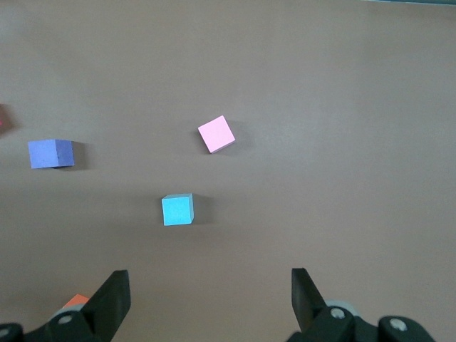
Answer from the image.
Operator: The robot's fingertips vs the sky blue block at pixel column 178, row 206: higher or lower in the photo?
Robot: Lower
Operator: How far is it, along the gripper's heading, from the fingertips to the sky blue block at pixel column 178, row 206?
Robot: Approximately 0.42 m
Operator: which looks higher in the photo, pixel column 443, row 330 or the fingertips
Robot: The fingertips
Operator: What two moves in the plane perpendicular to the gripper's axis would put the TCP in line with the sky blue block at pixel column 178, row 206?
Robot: 0.09 m left, 0.06 m down
